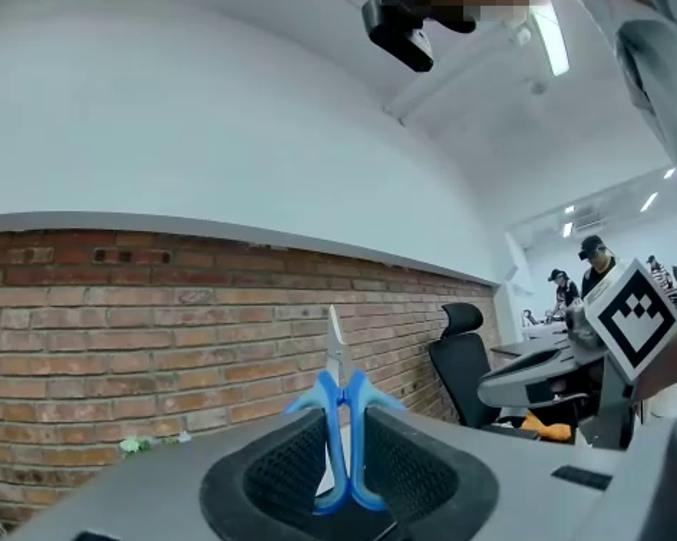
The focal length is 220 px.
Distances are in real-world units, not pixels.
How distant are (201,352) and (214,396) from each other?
0.138 m

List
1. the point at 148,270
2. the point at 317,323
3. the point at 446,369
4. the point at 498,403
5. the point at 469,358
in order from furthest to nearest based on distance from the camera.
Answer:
the point at 469,358 → the point at 446,369 → the point at 317,323 → the point at 148,270 → the point at 498,403

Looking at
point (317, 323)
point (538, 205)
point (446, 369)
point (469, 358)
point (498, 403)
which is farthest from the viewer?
point (538, 205)

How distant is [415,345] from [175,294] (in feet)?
3.812

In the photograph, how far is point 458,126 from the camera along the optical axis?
2.508 meters

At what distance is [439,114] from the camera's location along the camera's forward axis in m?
2.312

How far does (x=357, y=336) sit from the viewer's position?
91.8 centimetres

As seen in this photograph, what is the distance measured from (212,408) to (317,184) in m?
0.888

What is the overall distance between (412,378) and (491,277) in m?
1.843

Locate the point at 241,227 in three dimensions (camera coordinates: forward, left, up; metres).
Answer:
(0.637, 0.294, 0.136)

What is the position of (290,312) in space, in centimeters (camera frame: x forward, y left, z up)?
(77.1, 17.7, -15.0)

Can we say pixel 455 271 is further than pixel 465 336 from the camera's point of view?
Yes

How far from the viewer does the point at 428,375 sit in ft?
3.745

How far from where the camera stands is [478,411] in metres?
0.913

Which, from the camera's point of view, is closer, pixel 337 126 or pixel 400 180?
pixel 337 126

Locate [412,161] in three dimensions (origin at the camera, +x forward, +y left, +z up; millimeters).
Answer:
(1698, -604, 927)

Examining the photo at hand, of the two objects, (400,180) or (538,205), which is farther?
(538,205)

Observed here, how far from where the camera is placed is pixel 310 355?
0.756m

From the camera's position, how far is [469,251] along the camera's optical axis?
6.153 feet

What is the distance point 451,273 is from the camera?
154.9 cm

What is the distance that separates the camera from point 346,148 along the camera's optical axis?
3.699ft

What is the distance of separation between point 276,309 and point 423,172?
1.719 m

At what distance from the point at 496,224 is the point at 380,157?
2558 millimetres
